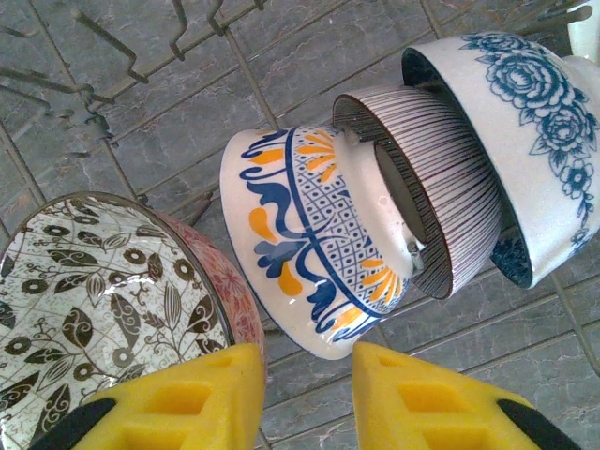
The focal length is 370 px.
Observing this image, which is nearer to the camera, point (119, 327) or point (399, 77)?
point (119, 327)

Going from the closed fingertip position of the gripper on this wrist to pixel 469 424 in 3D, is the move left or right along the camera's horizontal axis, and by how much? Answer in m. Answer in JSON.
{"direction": "right", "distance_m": 0.026}

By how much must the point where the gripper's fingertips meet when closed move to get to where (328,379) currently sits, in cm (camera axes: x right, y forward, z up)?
(1.9, 18.6, -8.5)

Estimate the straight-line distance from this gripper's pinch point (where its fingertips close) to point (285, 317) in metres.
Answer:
0.047

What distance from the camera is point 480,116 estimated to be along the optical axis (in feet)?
0.391

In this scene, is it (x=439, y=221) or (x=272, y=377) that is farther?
(x=272, y=377)

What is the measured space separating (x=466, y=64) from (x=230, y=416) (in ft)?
0.426

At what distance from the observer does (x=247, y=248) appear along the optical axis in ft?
0.462

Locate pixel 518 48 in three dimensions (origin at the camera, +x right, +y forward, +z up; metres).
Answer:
(0.076, 0.128, 0.061)

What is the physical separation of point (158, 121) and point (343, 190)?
0.627 ft

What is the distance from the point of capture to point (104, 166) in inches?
11.22

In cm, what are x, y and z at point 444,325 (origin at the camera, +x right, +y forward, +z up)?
(10.1, 26.2, -7.5)

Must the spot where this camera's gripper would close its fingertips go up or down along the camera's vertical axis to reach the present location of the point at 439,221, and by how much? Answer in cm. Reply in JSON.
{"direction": "up", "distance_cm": 3.5}

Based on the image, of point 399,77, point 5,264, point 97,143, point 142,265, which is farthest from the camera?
point 97,143

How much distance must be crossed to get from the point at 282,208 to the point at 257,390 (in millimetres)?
70

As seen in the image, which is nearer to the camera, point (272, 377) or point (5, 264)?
point (5, 264)

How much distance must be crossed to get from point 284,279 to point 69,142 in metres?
0.246

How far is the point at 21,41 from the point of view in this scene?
0.282m

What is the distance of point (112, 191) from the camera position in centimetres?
28.7

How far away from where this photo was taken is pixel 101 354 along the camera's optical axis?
173 mm

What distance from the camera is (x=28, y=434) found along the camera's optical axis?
0.158m

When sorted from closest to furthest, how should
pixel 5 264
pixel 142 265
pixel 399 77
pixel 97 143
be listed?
pixel 5 264, pixel 142 265, pixel 399 77, pixel 97 143

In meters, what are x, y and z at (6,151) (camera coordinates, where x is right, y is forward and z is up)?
(-0.243, 0.296, 0.057)

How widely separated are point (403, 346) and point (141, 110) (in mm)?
264

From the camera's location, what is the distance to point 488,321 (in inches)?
10.14

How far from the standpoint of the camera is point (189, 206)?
0.915ft

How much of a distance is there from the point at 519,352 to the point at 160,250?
250 millimetres
